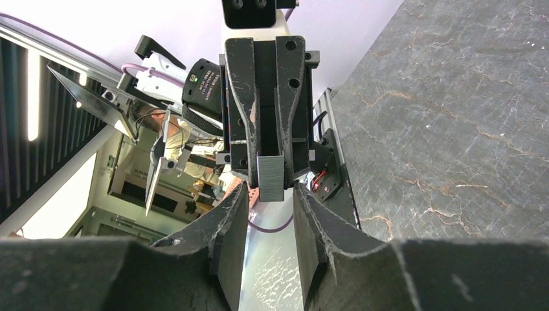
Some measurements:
Input: Would you need to slide right to line up with the black motor seen at column 204, row 81?
Output: No
Input: If we only count the gripper's forward direction, how far is the black motor seen at column 204, row 81 from the fingertips? I need it in centimetres. No need to be exact. Use a full sentence.
Output: Along the gripper's pointing direction, the black motor seen at column 204, row 81 lies ahead of the fingertips by 16 centimeters.
